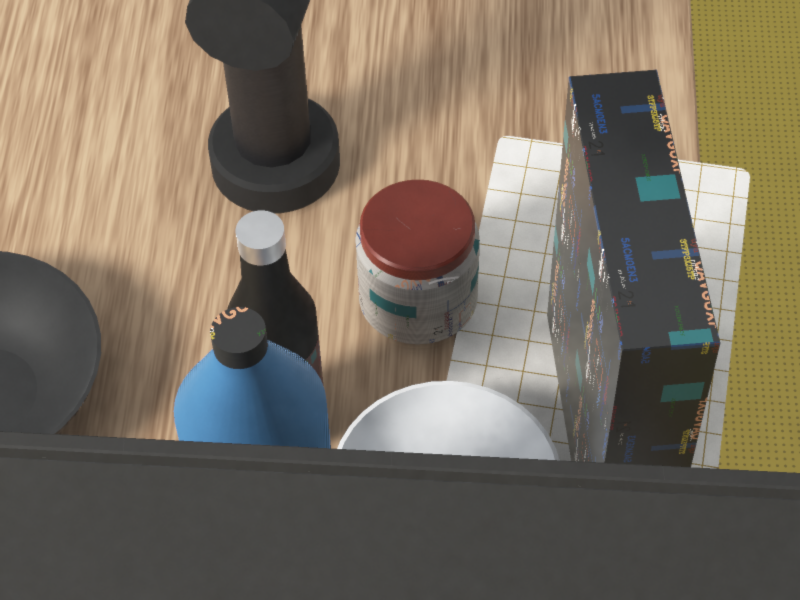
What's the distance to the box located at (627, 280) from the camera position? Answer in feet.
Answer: 3.4 ft, roughly.
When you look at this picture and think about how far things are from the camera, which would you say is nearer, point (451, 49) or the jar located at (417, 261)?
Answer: The jar located at (417, 261), it seems.
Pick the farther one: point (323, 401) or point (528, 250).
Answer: I think point (528, 250).
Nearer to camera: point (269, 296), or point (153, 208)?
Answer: It's point (269, 296).
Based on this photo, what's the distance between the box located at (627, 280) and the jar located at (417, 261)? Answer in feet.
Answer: roughly 0.8 ft
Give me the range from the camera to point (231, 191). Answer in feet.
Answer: It's about 4.5 ft away.
